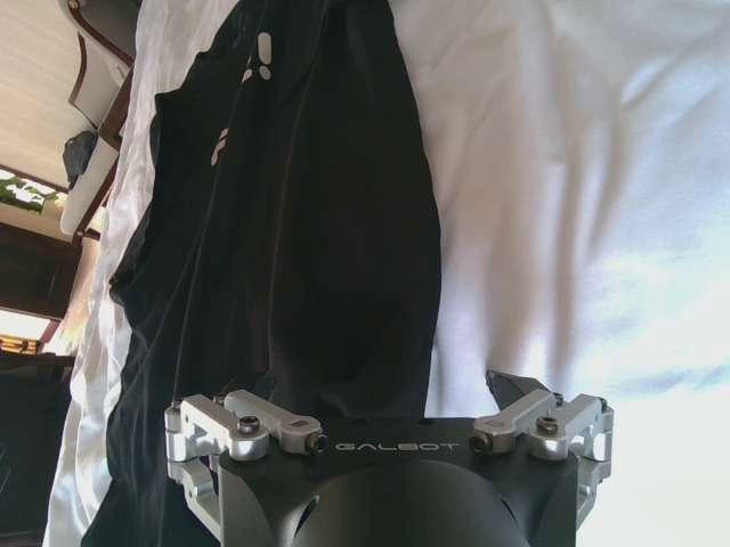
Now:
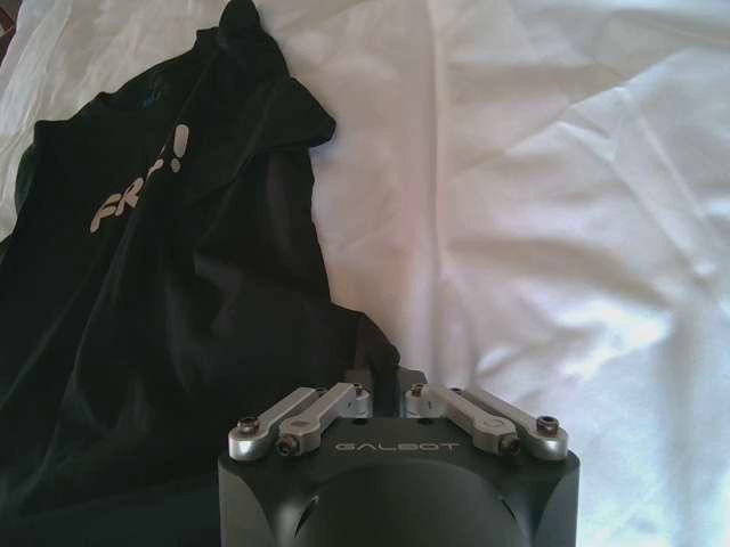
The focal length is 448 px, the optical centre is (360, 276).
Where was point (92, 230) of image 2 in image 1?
[213, 164]
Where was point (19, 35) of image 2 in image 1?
[140, 56]
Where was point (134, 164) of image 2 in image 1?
[235, 97]
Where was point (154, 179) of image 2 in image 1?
[245, 87]
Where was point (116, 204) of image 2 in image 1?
[227, 136]
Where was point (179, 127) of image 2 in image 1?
[261, 35]
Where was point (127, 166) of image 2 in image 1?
[230, 102]
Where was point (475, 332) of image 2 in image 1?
[608, 71]
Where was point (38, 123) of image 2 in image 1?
[157, 96]
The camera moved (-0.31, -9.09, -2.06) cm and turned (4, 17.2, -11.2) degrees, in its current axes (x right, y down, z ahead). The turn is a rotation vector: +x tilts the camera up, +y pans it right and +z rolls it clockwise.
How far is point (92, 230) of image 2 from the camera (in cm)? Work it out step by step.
Match in image 1: (213, 164)
Lens distortion: small
With the camera's turn undone = (213, 164) rotated by (-4, -17.2, 11.2) degrees = (75, 138)
Parallax in y = 138 - 230 = -92 px
Pixels from centre = 138 - 276 = -138 px
Depth = (focal length * move down - pixels from centre * move ahead) / parallax = (448 * (-9.09) - (-138) * (-2.06)) / (-92) = (-4072.32 - 284.28) / (-92) = -4356.6 / (-92) = 47.4 cm
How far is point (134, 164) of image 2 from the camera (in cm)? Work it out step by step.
Match in image 1: (235, 97)
Lens distortion: small
With the camera's turn undone = (235, 97) rotated by (-4, -17.2, 11.2) degrees = (120, 76)
Parallax in y = 76 - 164 = -88 px
Pixels from centre = 76 - 276 = -200 px
Depth = (focal length * move down - pixels from centre * move ahead) / parallax = (448 * (-9.09) - (-200) * (-2.06)) / (-88) = (-4072.32 - 412) / (-88) = -4484.32 / (-88) = 51.0 cm
